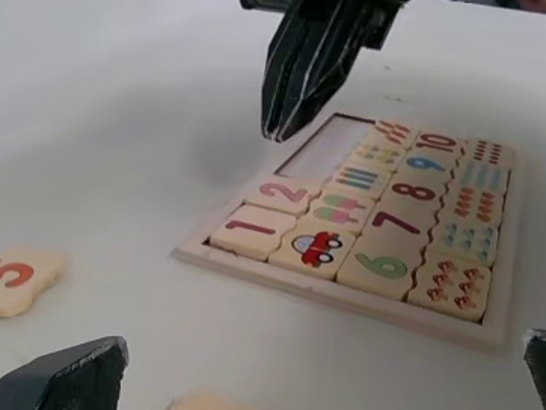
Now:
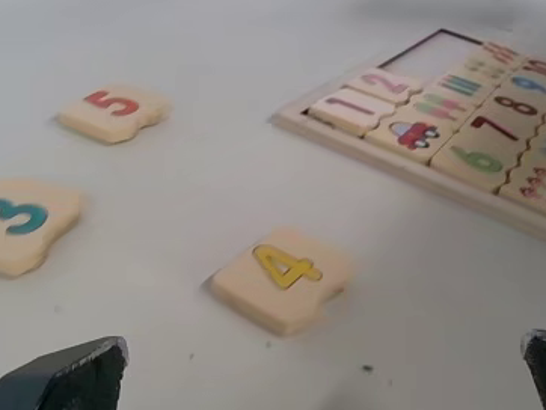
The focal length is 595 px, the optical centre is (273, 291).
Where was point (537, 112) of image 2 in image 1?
[435, 195]
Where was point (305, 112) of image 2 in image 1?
[206, 242]
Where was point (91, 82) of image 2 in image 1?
out of view
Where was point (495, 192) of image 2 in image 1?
[404, 299]
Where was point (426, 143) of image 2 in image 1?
[330, 256]
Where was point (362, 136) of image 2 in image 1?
[266, 260]
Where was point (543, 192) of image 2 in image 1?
[450, 290]
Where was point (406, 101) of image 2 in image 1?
[306, 209]
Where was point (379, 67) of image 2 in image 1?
[276, 172]
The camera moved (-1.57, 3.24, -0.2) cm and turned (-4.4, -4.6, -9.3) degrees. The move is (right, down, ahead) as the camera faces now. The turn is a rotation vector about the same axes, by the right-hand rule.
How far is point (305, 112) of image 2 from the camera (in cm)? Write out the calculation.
In image 1: (206, 242)
Lens distortion: small
Corrected for the turn = (206, 242) rotated by (4.4, 4.6, 9.3) degrees = (266, 190)
Parallax in y = 190 - 112 = 78 px
Pixels from centre = 190 - 291 = -101 px
Depth = (focal length × move down - pixels from centre × move ahead) / parallax = (595 × 3.24 - (-101) × (-0.2)) / 78 = (1927.8 - 20.2) / 78 = 1907.6 / 78 = 24.5 cm
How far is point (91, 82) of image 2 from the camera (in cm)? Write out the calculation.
In image 1: out of view, so can't triangulate
Depth ≈ 23.1 cm
